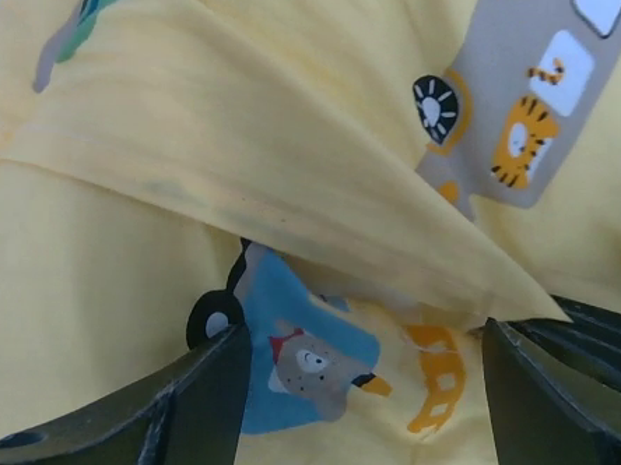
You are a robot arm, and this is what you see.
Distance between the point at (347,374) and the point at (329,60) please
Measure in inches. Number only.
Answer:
3.3
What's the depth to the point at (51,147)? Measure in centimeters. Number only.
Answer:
13.7
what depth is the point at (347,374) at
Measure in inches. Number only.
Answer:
5.9
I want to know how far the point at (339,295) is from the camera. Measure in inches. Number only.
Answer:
5.8
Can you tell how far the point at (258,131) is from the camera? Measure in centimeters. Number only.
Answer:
13.1
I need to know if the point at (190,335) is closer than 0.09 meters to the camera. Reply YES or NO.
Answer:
NO
